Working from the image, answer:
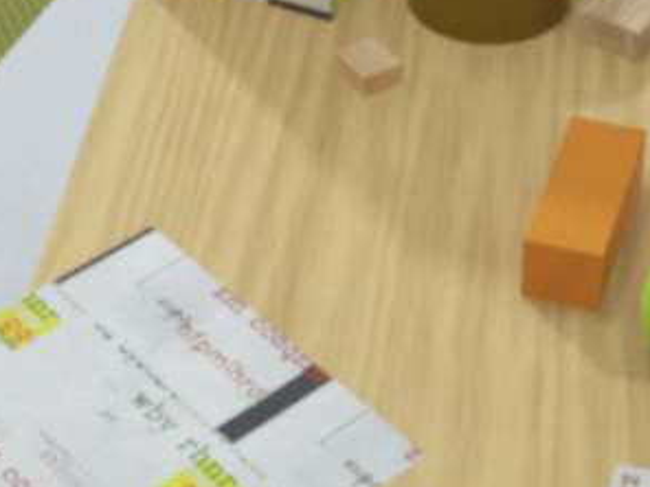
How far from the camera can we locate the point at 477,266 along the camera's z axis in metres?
0.94

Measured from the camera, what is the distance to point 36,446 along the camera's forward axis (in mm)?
860

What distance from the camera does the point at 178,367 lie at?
2.928ft

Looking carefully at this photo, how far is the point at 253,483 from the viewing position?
83.8 cm
